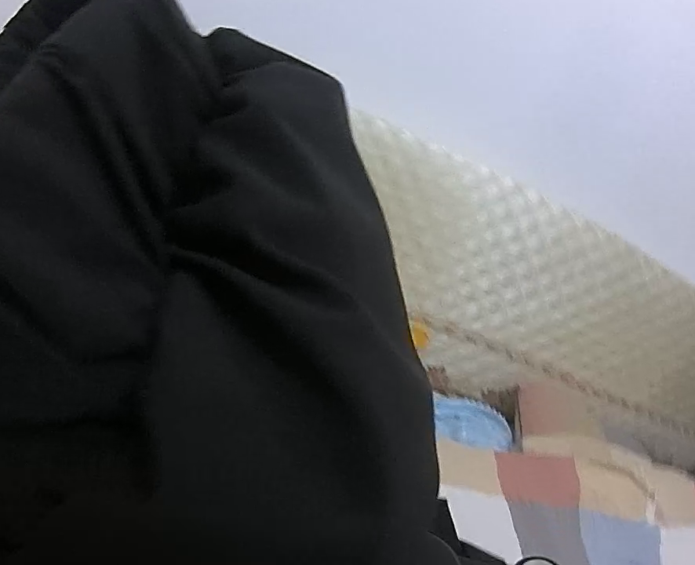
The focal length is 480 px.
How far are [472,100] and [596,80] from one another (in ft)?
1.068

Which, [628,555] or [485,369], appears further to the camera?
[485,369]

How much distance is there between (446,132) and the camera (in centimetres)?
105.7

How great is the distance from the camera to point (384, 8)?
0.981 metres

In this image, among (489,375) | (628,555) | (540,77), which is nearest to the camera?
(628,555)

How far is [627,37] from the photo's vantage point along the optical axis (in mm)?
927

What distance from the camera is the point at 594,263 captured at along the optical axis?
103.6 centimetres

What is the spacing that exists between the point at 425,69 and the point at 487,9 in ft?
0.719

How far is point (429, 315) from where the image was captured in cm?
109.6

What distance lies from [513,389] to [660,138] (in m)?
0.743

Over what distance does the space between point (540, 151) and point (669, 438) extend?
0.880 m

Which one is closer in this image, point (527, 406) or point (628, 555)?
point (628, 555)

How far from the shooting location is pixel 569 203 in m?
1.072

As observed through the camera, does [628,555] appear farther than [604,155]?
No

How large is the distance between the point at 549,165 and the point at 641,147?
26.7cm

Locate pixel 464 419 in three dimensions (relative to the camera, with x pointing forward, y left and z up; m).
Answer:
(0.967, -0.251, -0.283)

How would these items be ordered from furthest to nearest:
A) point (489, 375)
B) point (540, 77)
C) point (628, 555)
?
1. point (489, 375)
2. point (540, 77)
3. point (628, 555)

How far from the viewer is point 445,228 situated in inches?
41.31

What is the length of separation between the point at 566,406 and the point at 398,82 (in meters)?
0.843

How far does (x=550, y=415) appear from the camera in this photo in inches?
39.39

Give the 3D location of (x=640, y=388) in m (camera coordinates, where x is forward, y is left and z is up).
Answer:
(1.086, -0.783, -0.261)

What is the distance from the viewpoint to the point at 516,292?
3.519 ft

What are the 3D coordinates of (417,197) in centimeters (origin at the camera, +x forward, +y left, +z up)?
(103.4, -15.4, 18.5)
